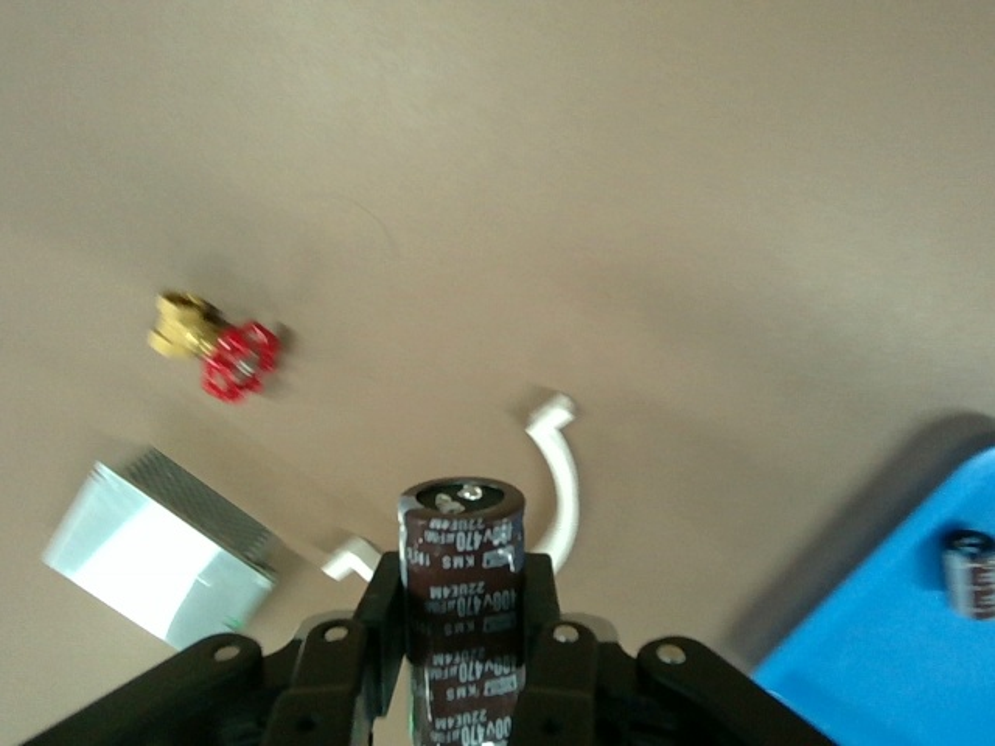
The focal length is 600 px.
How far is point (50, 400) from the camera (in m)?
0.41
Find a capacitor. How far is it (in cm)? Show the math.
Location: (969, 550)
Opposite edges: (968, 530), (968, 616)
Span in the image = 616 - 530 = 86 px
True span ≈ 5.1 cm
Distance from the camera = focal length · true span / span in the image = 600 · 5.1 / 86 = 35.6 cm
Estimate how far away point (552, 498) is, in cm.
39.5
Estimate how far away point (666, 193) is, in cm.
33.2
